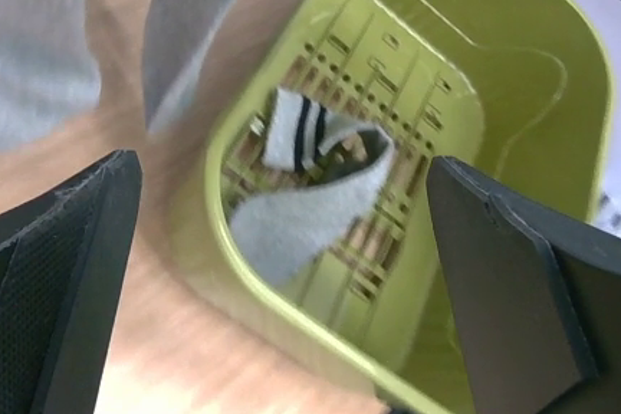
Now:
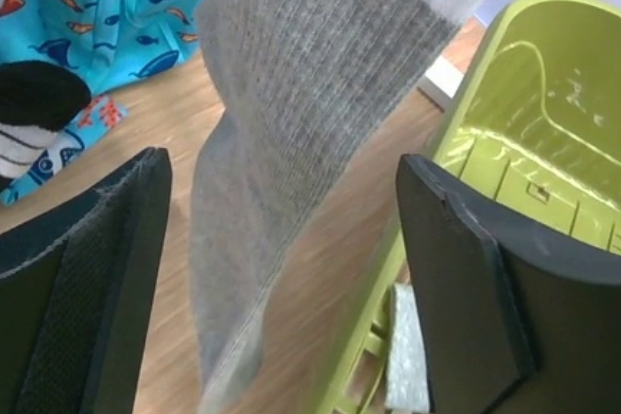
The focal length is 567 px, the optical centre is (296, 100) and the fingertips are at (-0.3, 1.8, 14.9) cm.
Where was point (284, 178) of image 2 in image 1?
out of view
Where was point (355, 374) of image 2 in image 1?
[243, 146]
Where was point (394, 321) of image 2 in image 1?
[274, 111]
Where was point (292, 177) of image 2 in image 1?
out of view
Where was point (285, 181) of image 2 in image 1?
out of view
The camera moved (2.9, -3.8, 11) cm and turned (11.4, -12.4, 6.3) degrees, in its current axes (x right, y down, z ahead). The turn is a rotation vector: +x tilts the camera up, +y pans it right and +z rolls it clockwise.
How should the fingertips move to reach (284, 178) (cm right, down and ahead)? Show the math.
Same point in image 1: out of view, so can't triangulate
Depth: about 13.5 cm
Right of the camera = (x - centre x) * depth / focal length = (284 - 296) * 13.5 / 567 = -0.3 cm
Down from the camera = (y - centre y) * depth / focal length = (178 - 100) * 13.5 / 567 = 1.9 cm
Offset = (right, down, depth) - fingertips = (-0.3, 1.9, 13.5) - (-0.3, 1.8, 14.9) = (0.0, 0.1, -1.4) cm
Between the fingers? maybe
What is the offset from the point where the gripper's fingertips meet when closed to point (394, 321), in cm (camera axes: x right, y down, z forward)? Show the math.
Same point in image 1: (274, 111)
Lens distortion: small
With the camera's turn undone = (274, 111) rotated by (-11.4, 12.4, -6.3) degrees = (407, 223)
Shift in y = 223 - 321 = -98 px
Pixels from centre = 223 - 100 = 123 px
Depth = (focal length * move down - pixels from centre * move ahead) / shift = (567 * (-3.8) - 123 * 11) / (-98) = (-2154.6 - 1353) / (-98) = -3507.6 / (-98) = 35.8 cm
Right of the camera = (x - centre x) * depth / focal length = (394 - 296) * 35.8 / 567 = 6.2 cm
Down from the camera = (y - centre y) * depth / focal length = (321 - 100) * 35.8 / 567 = 14.0 cm
Offset = (right, down, depth) - fingertips = (6.2, 14.0, 35.8) - (-0.3, 1.8, 14.9) = (6.5, 12.2, 20.9) cm
Between the fingers? no
